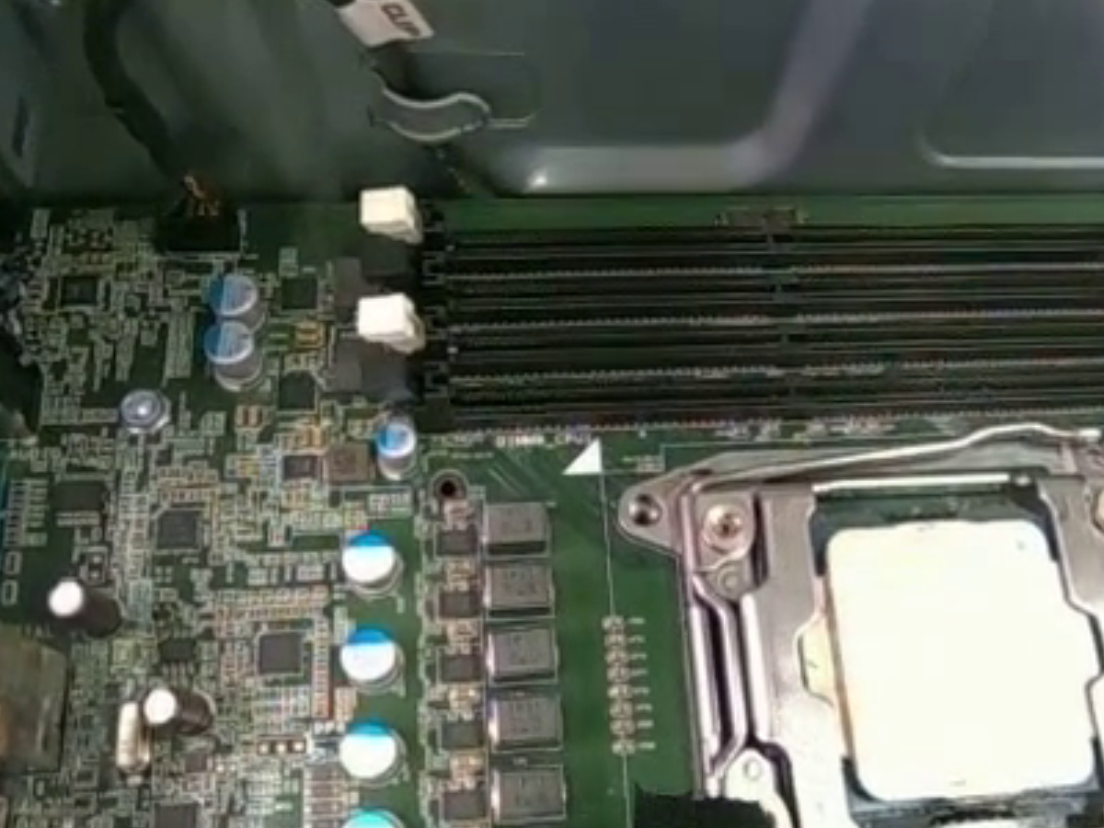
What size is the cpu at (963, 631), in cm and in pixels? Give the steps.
Physical size ~ 4.4 cm
Edge pixels: (955, 520), (975, 795)
Size in the image = sqrt((975 - 955)**2 + (795 - 520)**2) = 276 px
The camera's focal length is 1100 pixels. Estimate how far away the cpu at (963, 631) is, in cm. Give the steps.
Distance = focal length * physical size / size in the image = 1100 * 4.4 / 276 = 17.5 cm
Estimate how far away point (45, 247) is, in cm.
19.4
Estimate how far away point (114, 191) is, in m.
0.195
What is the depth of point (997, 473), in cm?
19.3
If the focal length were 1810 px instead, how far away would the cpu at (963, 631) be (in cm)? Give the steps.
Distance = focal length * physical size / size in the image = 1810 * 4.4 / 276 = 28.9 cm
